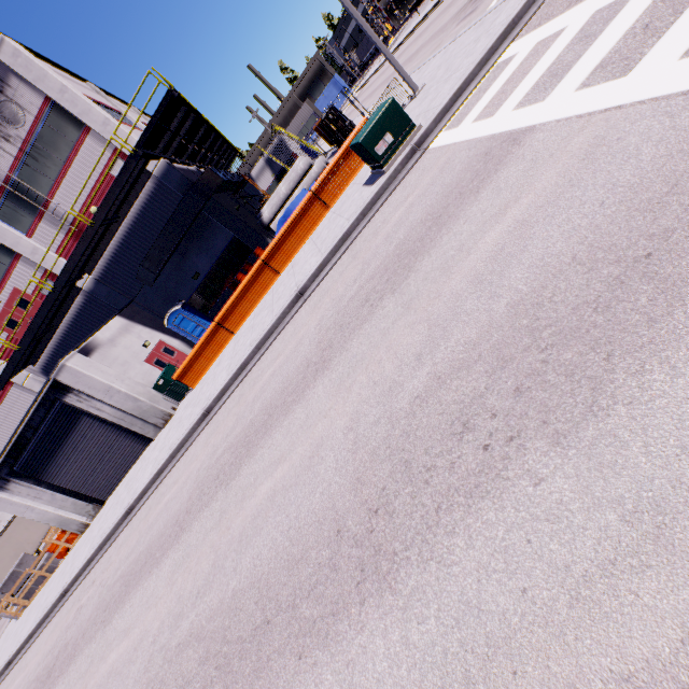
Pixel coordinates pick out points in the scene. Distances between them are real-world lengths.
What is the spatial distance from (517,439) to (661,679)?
54.1 inches

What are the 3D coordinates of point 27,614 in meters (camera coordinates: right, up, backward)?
(-16.35, -13.91, -17.77)

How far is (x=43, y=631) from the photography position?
1332cm

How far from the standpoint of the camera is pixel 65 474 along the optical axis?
1675 centimetres

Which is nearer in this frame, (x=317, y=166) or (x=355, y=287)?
(x=355, y=287)

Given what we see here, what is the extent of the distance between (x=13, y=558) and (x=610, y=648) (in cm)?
3799

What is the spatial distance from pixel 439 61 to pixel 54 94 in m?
17.9

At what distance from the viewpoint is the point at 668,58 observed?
12.2 feet

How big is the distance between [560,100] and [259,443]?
746 cm

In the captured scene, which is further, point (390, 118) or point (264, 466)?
point (390, 118)

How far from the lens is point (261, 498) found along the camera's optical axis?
17.8 ft

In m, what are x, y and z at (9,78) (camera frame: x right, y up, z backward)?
(-15.74, 12.51, -16.17)

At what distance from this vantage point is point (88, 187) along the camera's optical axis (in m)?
18.5

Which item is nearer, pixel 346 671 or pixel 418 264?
pixel 346 671

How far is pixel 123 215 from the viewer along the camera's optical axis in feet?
63.0

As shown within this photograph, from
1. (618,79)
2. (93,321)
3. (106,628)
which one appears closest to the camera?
(618,79)

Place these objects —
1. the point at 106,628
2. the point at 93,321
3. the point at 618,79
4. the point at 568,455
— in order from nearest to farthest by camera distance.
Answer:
the point at 568,455 < the point at 618,79 < the point at 106,628 < the point at 93,321

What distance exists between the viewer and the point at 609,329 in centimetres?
259

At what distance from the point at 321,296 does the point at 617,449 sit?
24.3ft

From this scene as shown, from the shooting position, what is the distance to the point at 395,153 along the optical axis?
31.3 ft

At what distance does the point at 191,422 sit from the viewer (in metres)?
11.8

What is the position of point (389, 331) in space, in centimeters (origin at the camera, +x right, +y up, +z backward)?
(67, 20, -519)

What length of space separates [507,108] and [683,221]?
5.02 m
